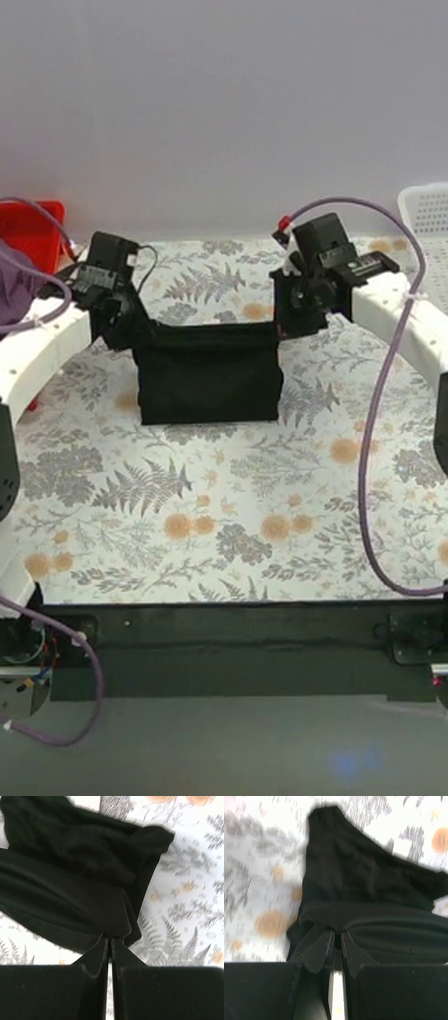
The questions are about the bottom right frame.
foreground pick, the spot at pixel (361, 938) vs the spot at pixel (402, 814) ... The spot at pixel (361, 938)
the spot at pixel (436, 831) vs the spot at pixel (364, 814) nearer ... The spot at pixel (364, 814)
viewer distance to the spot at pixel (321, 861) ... 9.2 inches
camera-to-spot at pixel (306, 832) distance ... 8.9 inches
